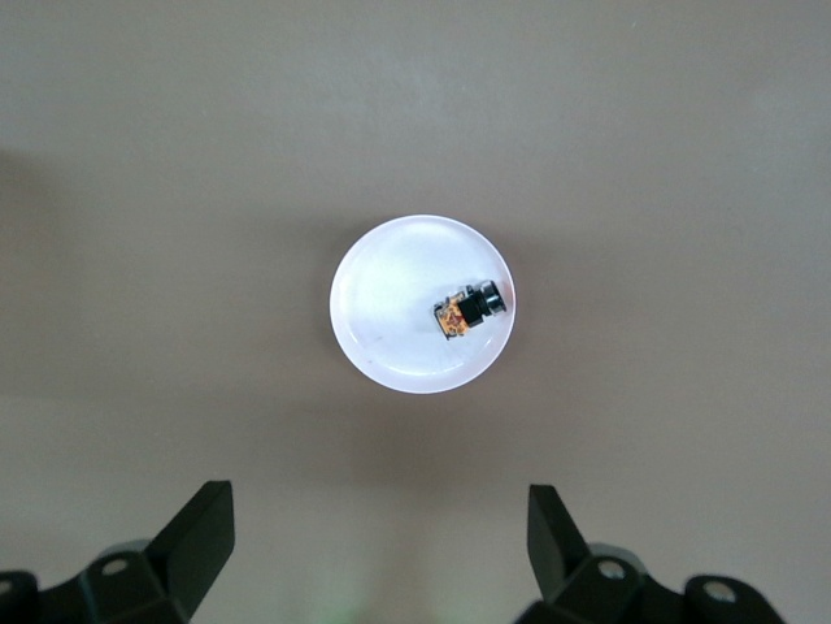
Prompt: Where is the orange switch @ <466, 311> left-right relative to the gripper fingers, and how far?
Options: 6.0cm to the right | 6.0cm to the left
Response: 6.0cm to the right

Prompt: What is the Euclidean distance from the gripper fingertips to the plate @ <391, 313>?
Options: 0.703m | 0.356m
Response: 0.356m

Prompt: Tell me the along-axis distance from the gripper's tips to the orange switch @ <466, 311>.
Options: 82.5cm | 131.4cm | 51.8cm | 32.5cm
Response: 32.5cm

